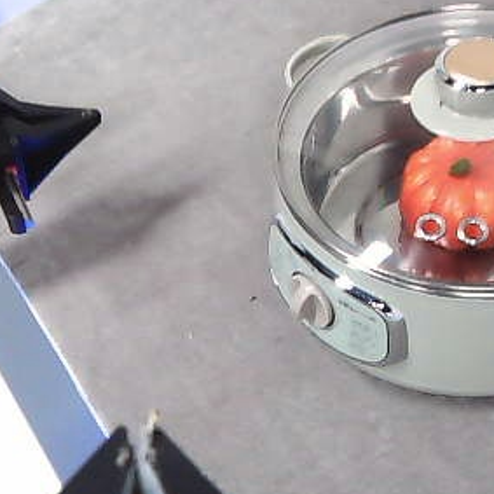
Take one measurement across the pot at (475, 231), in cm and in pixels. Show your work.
Physical size: about 26.2 cm
Edge pixels: (475, 6), (475, 395)
Size in the image = 395 - 6 = 389 px
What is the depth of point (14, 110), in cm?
53.8
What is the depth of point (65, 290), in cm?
66.1
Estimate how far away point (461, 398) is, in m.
0.54
